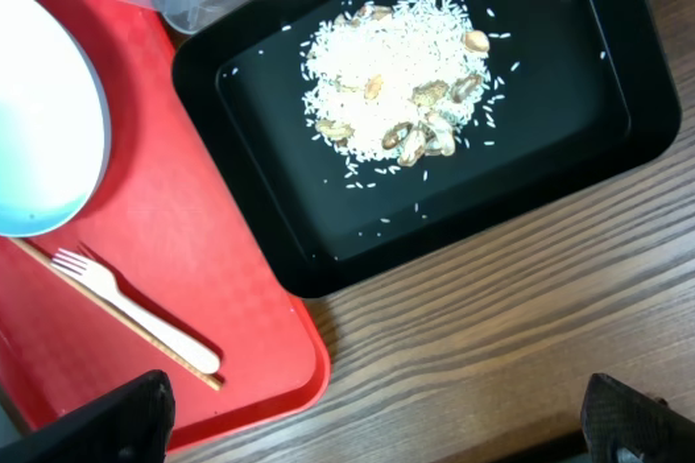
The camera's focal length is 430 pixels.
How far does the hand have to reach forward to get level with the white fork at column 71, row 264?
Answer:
23.8 cm.
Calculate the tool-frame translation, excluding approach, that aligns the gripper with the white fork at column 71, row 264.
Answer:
Left 25.6 cm, down 9.7 cm.
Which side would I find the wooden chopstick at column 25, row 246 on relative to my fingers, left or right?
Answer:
Left.
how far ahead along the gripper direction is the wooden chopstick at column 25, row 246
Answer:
24.3 cm.
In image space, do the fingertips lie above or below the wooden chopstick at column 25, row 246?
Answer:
Below.
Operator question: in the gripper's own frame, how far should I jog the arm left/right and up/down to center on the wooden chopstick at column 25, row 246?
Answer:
Left 29.4 cm, down 8.2 cm.
